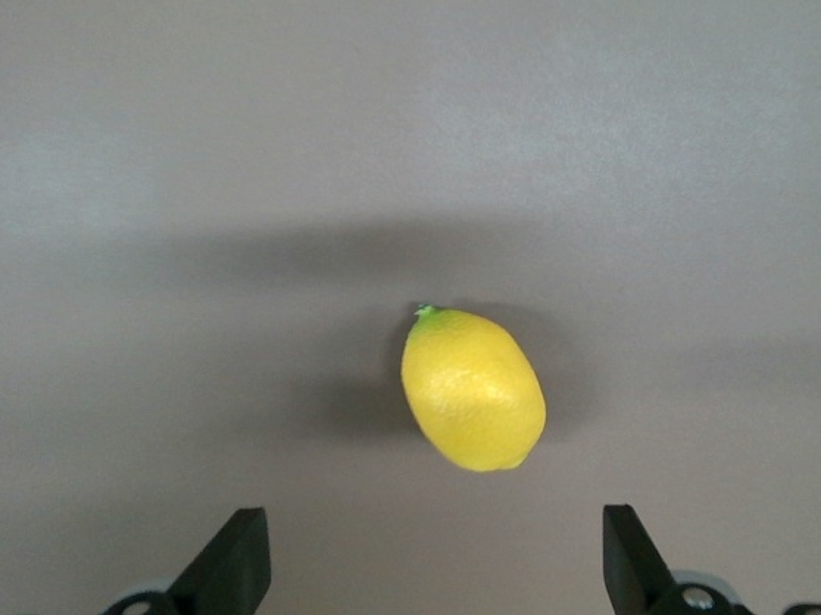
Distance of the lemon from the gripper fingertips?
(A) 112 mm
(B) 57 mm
(A) 112 mm
